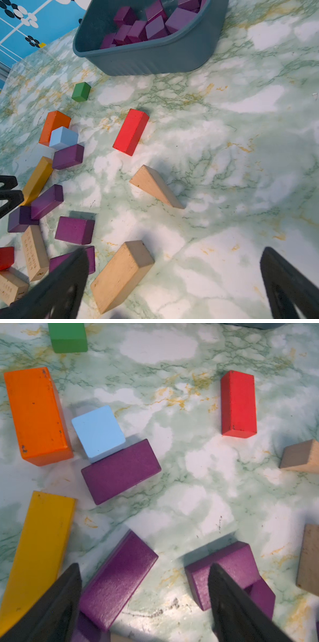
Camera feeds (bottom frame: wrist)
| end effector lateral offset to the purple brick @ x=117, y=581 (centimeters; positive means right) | -1.8 |
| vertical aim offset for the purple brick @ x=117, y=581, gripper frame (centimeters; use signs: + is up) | -4.1 |
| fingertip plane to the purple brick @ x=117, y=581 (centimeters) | 2.2 |
